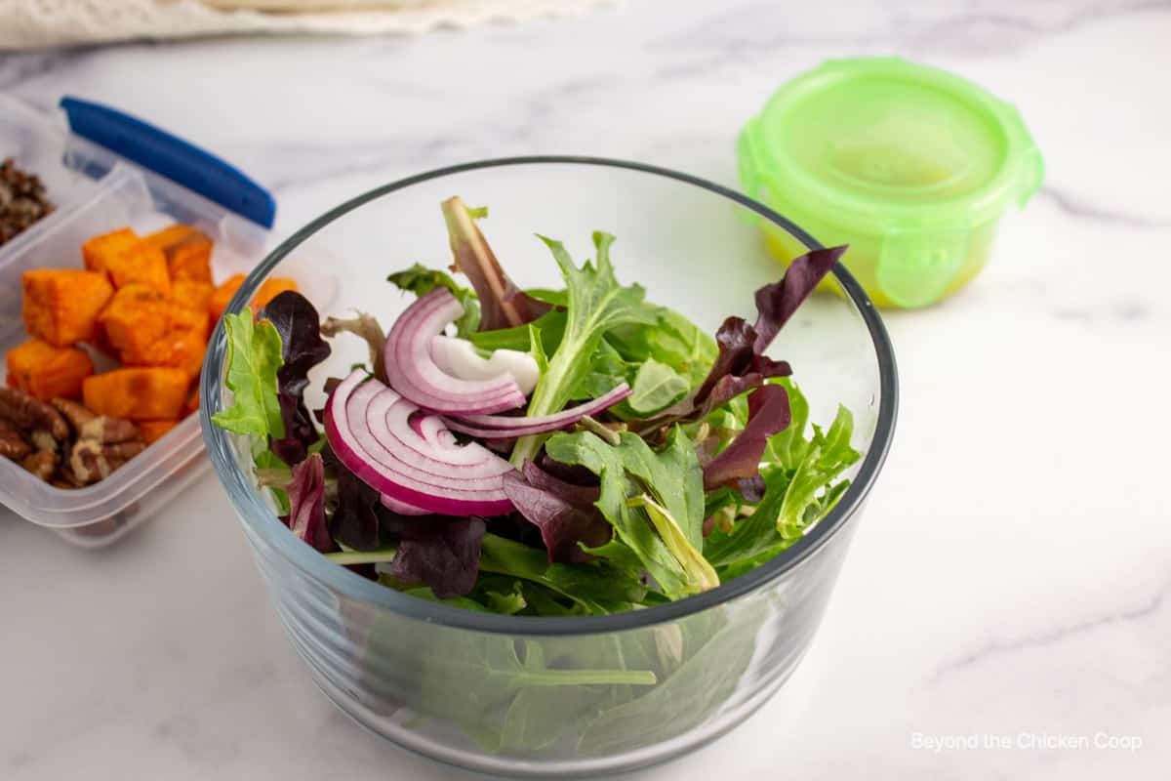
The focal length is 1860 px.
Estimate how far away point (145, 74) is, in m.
0.717
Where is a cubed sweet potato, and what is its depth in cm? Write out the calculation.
Position in the image: (137, 393)
Edges: (82, 393), (186, 392)
Apparent span = sqrt((186 - 82)^2 + (393 - 392)^2) = 104 px
Real span ≈ 3.0 cm
Depth = focal length * real span / apparent span = 1860 * 3.0 / 104 = 53.7 cm
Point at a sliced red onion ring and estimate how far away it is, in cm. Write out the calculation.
Position in the image: (410, 452)
Edges: (326, 405), (510, 511)
Apparent span = sqrt((510 - 326)^2 + (511 - 405)^2) = 212 px
Real span ≈ 5.2 cm
Depth = focal length * real span / apparent span = 1860 * 5.2 / 212 = 45.6 cm
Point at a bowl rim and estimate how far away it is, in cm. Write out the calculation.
Position in the image: (537, 623)
Edges: (209, 450), (892, 422)
Apparent span = sqrt((892 - 209)^2 + (450 - 422)^2) = 684 px
Real span ≈ 15.7 cm
Depth = focal length * real span / apparent span = 1860 * 15.7 / 684 = 42.7 cm
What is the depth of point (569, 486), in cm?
44.7
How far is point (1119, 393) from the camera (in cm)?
58.3
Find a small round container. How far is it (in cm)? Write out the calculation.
Position in the image: (890, 172)
Edges: (740, 135), (1024, 203)
Apparent span = sqrt((1024 - 740)^2 + (203 - 135)^2) = 292 px
Real span ≈ 9.7 cm
Depth = focal length * real span / apparent span = 1860 * 9.7 / 292 = 61.8 cm
